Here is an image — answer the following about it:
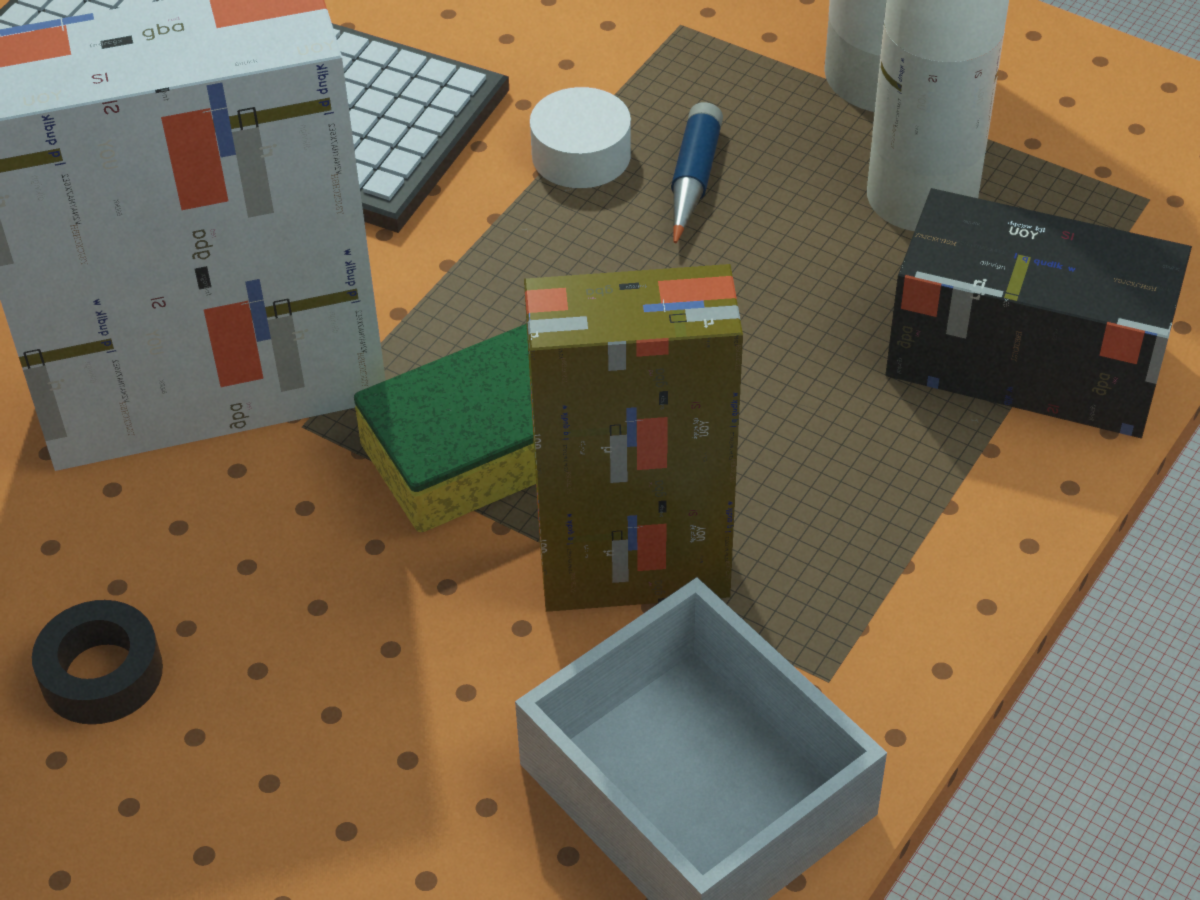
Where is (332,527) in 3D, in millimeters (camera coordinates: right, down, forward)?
(-127, 37, 1026)

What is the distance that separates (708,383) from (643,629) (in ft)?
0.380

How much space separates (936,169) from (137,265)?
415 mm

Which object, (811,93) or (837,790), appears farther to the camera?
(811,93)

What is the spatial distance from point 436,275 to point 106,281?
0.215 m

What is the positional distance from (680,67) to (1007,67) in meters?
0.188

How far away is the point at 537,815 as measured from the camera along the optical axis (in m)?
0.921

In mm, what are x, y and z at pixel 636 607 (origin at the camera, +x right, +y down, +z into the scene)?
(17, 72, 993)

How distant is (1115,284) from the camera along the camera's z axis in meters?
1.022

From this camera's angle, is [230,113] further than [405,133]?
No

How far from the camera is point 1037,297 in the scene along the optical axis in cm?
101.8

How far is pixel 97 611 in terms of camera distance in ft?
3.190

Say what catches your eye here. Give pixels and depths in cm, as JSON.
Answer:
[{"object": "tray", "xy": [699, 754], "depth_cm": 93.6}, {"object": "box", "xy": [634, 432], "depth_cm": 90.2}]

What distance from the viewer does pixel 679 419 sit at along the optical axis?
35.34 inches

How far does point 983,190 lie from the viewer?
1173 millimetres

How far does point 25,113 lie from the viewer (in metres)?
0.893

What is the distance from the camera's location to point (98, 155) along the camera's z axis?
0.918 meters

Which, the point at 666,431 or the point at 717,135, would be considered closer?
the point at 666,431
